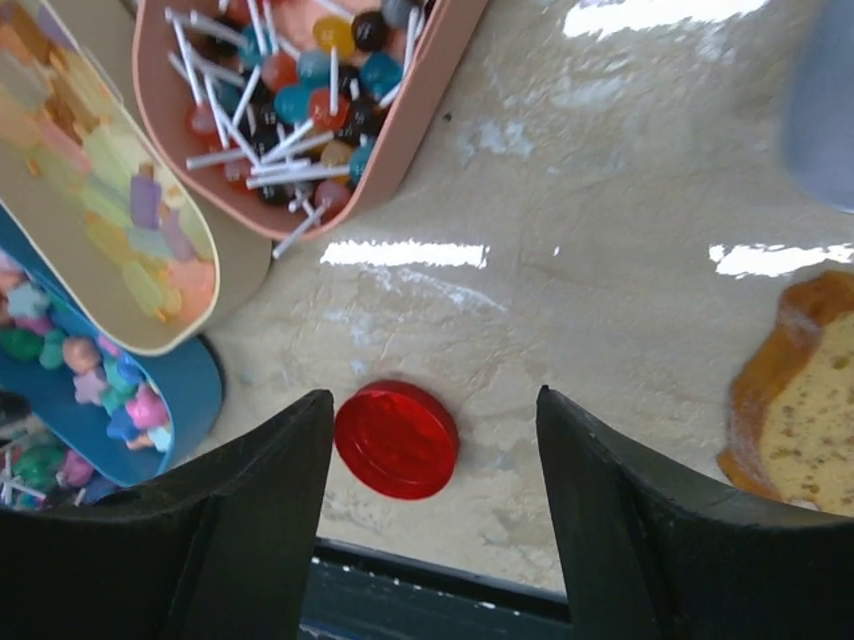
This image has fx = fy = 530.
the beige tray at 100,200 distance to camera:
0.266 m
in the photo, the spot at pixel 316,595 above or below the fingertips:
below
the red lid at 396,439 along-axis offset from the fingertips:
0.045 m
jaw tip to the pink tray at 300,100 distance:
0.123 m
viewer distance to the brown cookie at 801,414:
0.170 m
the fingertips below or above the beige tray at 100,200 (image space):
below
